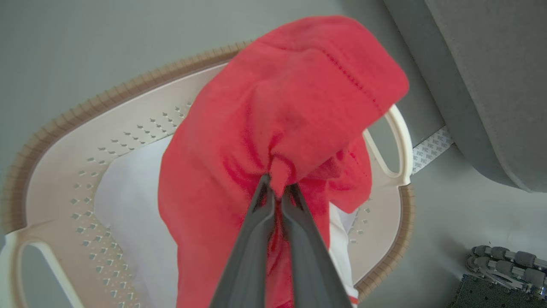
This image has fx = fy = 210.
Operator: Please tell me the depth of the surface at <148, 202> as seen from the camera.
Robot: 22.9 centimeters
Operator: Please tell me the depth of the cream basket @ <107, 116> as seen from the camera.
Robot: 16.3 centimeters
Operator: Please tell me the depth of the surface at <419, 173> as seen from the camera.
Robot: 37.9 centimeters
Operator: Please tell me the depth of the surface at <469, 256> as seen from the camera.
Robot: 38.2 centimeters
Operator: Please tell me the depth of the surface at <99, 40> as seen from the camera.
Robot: 27.9 centimeters
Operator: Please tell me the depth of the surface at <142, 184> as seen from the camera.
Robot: 22.6 centimeters
